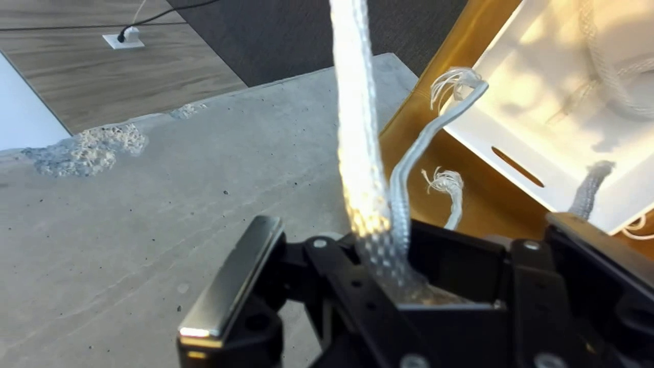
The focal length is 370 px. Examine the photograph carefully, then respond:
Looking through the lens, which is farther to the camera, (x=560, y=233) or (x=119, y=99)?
(x=119, y=99)

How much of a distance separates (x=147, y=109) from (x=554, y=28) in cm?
148.4

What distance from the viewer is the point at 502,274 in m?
0.103

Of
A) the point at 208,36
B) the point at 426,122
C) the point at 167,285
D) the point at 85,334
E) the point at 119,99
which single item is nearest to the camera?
the point at 85,334

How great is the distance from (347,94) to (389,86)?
1.278 m

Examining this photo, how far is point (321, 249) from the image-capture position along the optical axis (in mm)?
119

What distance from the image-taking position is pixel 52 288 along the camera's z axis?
0.411m

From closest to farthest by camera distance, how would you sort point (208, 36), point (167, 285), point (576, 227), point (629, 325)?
point (629, 325)
point (576, 227)
point (167, 285)
point (208, 36)

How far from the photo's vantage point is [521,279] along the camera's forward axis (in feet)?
0.332

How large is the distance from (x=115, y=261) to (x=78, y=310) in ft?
0.221

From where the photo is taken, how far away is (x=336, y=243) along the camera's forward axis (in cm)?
12.9

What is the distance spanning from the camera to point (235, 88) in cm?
199.9

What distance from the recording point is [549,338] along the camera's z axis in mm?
78

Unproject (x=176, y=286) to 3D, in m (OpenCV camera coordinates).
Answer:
(-0.195, 0.133, 0.486)

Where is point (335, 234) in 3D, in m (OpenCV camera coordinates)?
(0.018, 0.095, 0.713)

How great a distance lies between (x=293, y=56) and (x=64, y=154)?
148.2 centimetres

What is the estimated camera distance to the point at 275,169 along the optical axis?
0.730 m

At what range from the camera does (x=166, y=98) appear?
1.673m

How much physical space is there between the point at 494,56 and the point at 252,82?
156.6 centimetres

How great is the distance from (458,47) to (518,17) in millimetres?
105

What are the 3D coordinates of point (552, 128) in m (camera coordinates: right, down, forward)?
(0.391, -0.097, 0.649)

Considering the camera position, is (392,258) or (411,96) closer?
(392,258)

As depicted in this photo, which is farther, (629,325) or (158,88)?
(158,88)
